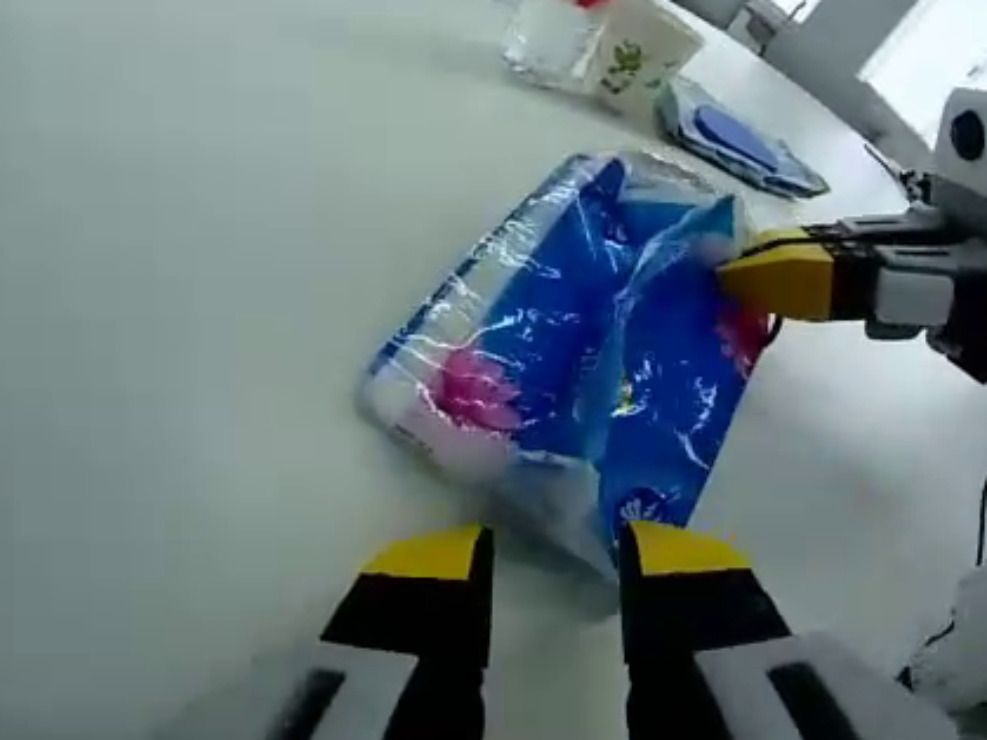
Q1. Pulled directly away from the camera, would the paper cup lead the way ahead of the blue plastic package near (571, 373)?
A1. yes

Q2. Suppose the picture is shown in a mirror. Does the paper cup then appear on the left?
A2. yes

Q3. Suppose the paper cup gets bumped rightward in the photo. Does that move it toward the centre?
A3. no

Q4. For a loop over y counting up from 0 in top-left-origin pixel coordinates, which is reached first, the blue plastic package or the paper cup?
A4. the paper cup

